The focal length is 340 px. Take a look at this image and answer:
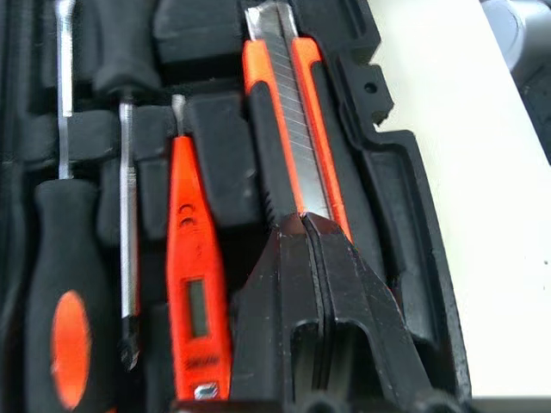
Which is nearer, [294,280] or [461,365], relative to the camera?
[294,280]

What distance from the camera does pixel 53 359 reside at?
0.099 metres

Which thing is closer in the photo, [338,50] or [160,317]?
[160,317]

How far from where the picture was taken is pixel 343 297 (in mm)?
63

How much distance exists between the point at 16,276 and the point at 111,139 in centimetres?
5.3

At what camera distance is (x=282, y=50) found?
13.5 cm

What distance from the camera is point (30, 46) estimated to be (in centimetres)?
12.9

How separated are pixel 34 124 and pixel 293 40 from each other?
102 mm

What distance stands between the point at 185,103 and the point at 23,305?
86 mm

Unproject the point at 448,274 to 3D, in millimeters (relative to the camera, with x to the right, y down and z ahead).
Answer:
(53, 20, 104)

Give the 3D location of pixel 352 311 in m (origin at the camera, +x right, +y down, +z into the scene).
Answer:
(0.014, 0.018, 0.060)

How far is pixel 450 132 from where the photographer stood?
15.0cm

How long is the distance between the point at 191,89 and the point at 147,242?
0.067m

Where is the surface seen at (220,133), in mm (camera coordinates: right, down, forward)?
(-19, -27, 123)

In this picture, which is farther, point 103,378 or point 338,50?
point 338,50

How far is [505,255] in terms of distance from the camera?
13.5 cm

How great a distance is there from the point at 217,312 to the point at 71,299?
0.044 m

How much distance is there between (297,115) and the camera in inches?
4.94

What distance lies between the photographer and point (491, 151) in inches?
5.84

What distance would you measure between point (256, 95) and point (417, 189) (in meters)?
0.066

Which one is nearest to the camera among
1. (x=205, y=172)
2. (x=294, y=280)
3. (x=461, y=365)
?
(x=294, y=280)

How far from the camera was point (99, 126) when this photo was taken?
0.121 metres

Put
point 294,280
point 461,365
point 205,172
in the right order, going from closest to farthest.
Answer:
1. point 294,280
2. point 461,365
3. point 205,172
